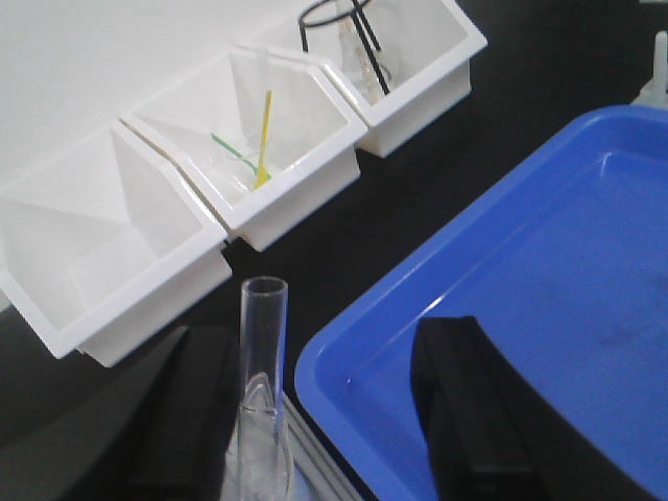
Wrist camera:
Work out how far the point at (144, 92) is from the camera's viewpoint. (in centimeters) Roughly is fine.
57 centimeters
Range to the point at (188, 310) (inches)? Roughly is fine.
18 inches
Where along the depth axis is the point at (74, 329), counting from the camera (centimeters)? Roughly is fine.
38 centimeters
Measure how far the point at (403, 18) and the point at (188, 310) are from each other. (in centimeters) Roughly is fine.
38 centimeters
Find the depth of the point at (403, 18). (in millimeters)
557 millimeters
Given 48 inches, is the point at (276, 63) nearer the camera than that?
Yes
